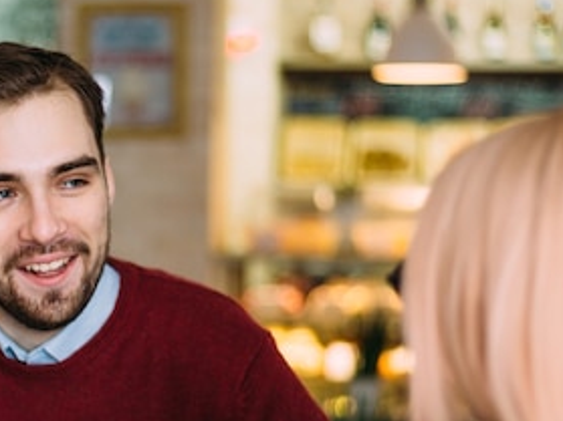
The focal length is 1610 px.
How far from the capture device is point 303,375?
705cm

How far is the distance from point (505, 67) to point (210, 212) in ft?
7.74

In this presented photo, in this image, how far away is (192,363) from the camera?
2107mm

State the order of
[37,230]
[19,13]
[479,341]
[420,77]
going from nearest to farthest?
[479,341] < [37,230] < [420,77] < [19,13]

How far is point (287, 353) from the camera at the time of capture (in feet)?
24.2

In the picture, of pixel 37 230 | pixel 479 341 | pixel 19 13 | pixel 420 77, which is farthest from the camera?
pixel 19 13

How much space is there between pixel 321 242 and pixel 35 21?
6.15 feet

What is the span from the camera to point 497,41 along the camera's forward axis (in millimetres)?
8634

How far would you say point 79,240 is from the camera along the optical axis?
206 cm

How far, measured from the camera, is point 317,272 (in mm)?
8381

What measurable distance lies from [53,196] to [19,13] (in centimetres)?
637

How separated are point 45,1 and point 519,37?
2.53 metres

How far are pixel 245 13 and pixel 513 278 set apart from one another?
306 inches

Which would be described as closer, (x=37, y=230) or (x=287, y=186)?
(x=37, y=230)

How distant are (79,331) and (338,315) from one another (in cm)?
569

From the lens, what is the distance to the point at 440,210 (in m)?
1.22

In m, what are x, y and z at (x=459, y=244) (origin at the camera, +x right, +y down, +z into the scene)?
(0.13, 0.03, 1.20)

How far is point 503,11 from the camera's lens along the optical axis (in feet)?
28.6

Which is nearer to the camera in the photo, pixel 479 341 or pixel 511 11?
pixel 479 341

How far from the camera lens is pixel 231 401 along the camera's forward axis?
2.08m

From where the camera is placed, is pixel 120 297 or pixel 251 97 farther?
pixel 251 97

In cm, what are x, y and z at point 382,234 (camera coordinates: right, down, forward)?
(50, 12, 804)

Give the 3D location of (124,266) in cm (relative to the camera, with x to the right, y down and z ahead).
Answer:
(-22, 8, 223)
